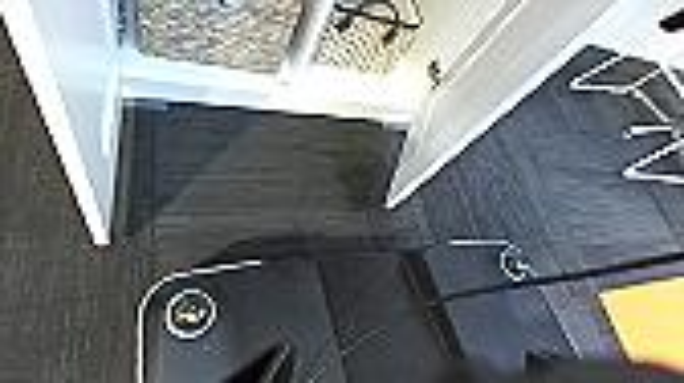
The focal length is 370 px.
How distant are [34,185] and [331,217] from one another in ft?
1.957

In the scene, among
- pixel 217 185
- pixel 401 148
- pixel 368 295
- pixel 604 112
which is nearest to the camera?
pixel 368 295

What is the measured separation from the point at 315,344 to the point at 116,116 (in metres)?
0.576

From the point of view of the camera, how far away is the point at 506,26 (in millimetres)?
752

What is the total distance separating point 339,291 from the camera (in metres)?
0.566

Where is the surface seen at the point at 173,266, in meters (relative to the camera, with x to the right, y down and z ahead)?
(-0.320, 0.128, 0.711)

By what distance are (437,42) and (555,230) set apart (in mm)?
725

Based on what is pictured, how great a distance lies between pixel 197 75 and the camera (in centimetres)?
84.1

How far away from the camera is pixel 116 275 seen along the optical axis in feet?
2.184

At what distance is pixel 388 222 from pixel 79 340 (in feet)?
2.283

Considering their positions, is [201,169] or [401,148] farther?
[401,148]

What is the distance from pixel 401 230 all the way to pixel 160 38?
0.713 m

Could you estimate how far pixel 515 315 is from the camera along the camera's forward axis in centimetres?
61.4

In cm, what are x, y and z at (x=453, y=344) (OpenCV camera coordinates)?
(17.6, 21.6, 55.2)

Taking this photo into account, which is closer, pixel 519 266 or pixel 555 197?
pixel 519 266

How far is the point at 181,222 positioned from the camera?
754 mm

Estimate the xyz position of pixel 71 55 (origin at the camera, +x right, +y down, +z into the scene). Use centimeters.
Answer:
(-26.7, -14.7, 36.5)

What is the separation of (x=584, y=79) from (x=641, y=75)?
540 millimetres

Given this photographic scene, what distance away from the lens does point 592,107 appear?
1.727 m

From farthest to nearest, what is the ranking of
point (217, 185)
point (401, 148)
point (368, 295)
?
point (401, 148) → point (217, 185) → point (368, 295)

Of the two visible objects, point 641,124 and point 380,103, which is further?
point 641,124

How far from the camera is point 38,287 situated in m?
0.613

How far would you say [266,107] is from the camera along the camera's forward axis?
3.177 ft
